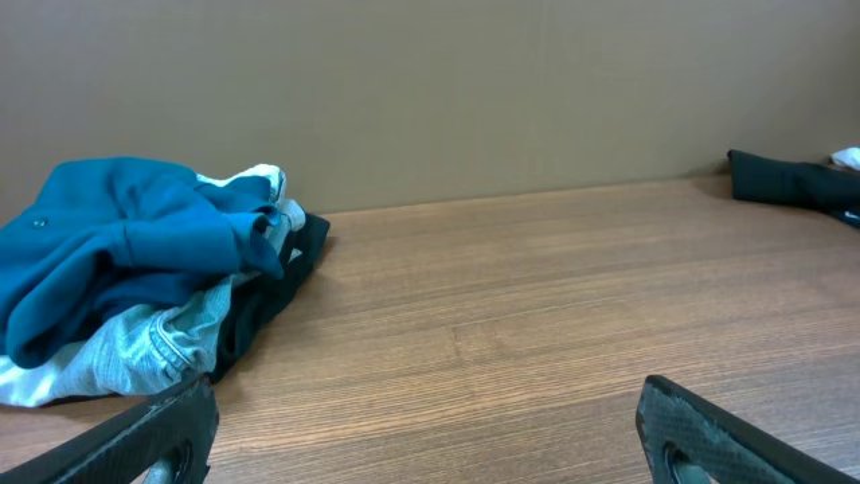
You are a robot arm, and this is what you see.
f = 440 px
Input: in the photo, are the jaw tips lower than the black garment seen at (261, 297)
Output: Yes.
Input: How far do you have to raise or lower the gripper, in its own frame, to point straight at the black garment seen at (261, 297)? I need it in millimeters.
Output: You'd move 148 millimeters down.
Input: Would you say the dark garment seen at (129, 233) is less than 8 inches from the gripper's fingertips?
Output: No
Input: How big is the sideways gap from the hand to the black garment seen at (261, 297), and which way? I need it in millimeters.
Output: 155 millimeters left or so.
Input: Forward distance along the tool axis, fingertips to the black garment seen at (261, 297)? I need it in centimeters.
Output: 26.4 centimeters forward.
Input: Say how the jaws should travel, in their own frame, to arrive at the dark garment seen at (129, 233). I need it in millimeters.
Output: Shift 213 millimeters left, 56 millimeters down and 206 millimeters forward.
